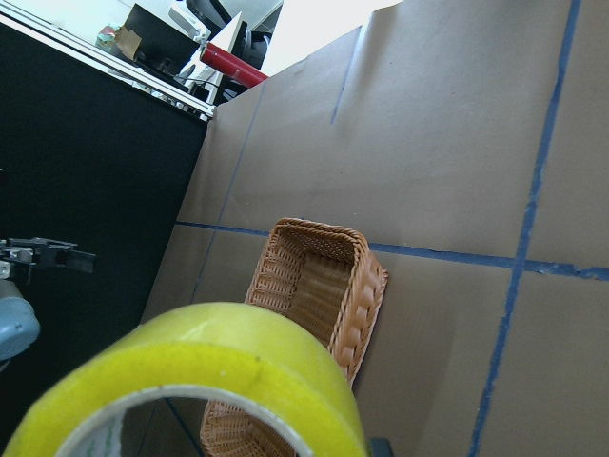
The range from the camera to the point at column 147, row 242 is 138cm.
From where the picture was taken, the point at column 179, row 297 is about 114cm away.
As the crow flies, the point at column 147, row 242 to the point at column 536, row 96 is 121cm.
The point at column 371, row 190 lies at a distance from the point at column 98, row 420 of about 52cm.
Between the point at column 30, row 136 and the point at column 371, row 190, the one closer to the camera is the point at column 371, row 190.
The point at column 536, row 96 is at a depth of 43cm.
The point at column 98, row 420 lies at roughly 11cm from the camera.
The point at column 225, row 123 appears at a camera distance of 131cm.
